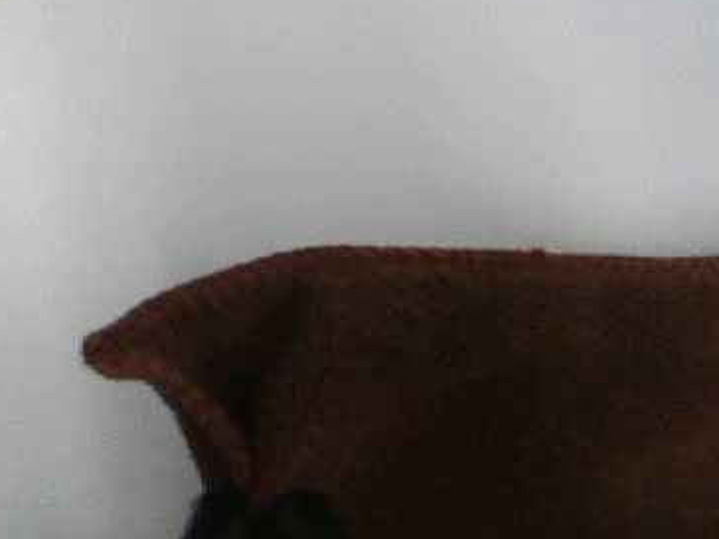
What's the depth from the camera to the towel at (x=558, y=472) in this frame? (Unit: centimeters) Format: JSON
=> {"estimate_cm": 15}
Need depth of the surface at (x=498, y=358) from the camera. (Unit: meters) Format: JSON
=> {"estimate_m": 0.16}
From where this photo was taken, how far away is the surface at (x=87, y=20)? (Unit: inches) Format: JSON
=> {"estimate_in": 7}
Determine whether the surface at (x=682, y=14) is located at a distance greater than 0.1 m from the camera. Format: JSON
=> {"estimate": true}
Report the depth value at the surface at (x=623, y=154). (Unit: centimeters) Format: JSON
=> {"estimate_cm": 18}
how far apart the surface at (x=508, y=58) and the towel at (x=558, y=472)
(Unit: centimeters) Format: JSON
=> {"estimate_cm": 7}
